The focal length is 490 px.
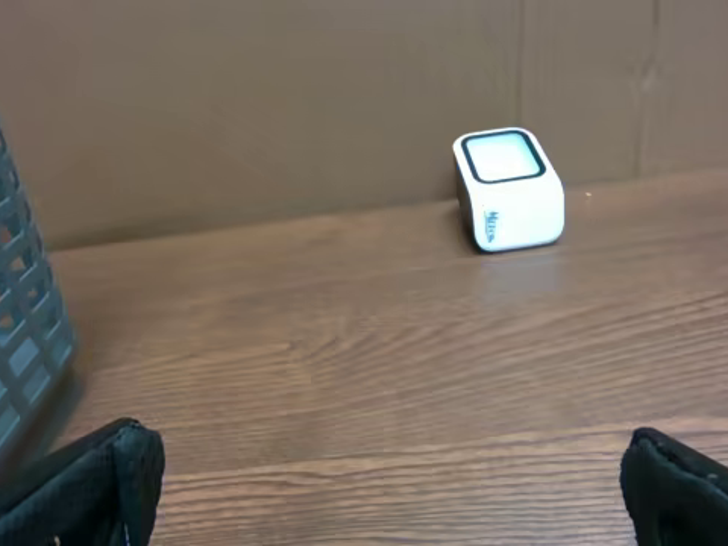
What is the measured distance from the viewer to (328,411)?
1.097 ft

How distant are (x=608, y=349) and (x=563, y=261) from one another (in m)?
0.129

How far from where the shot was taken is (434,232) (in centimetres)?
54.1

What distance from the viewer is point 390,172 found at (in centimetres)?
60.7

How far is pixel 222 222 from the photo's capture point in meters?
0.654

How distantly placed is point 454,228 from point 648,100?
0.272m

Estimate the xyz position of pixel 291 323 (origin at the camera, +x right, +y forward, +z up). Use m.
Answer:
(-0.062, 0.431, -0.044)

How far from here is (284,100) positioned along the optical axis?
569 millimetres

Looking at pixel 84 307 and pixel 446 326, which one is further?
pixel 84 307

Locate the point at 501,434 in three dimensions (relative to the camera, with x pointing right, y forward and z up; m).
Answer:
(0.084, 0.296, -0.098)

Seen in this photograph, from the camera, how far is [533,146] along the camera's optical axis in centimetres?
49.7

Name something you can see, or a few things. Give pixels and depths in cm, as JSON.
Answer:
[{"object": "white scanner", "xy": [508, 188], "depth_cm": 45.8}]

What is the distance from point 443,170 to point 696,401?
0.386 meters

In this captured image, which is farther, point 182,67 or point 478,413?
point 182,67

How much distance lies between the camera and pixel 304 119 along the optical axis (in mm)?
579

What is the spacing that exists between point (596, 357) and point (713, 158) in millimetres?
410

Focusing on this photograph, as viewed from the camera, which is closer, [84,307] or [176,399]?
[176,399]

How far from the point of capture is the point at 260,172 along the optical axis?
24.19 inches
